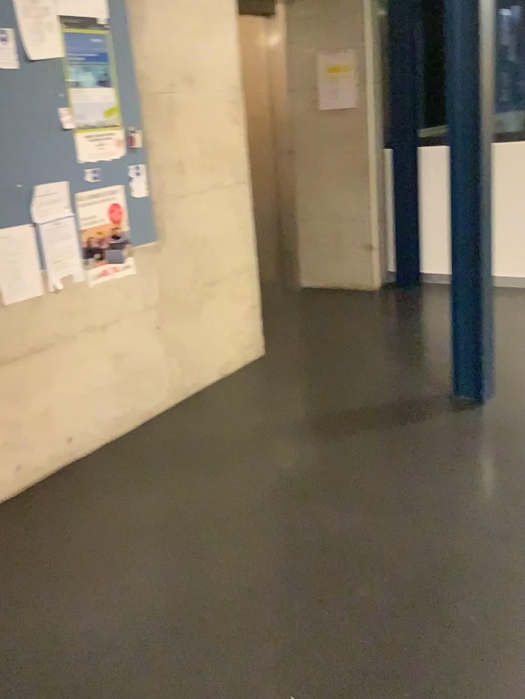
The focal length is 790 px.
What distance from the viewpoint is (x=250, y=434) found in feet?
11.9

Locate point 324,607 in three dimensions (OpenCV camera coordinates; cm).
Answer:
(18, 76, 238)

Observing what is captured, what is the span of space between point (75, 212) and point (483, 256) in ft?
5.93

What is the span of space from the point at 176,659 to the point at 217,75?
2912 millimetres

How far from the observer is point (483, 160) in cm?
341

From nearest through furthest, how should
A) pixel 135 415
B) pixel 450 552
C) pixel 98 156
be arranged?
1. pixel 450 552
2. pixel 98 156
3. pixel 135 415

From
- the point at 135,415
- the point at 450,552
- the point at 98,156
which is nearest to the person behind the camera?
the point at 450,552

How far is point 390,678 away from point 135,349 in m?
2.07

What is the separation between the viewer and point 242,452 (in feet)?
11.3

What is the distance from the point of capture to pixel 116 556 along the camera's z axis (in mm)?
2720

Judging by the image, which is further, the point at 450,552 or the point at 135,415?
the point at 135,415

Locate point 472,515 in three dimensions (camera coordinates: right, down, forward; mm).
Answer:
(736, 581, 2813)

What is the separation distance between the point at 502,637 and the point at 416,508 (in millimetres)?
728

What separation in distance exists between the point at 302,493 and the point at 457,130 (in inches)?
66.5

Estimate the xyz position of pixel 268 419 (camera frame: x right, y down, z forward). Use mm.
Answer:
(29, 331, 3773)

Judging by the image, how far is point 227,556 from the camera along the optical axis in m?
2.68

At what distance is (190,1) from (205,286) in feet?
4.69

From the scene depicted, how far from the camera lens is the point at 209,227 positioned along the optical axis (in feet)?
13.6

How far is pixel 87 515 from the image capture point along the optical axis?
3.00 meters

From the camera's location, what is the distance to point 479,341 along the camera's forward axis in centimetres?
364

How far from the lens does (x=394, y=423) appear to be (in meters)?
3.64
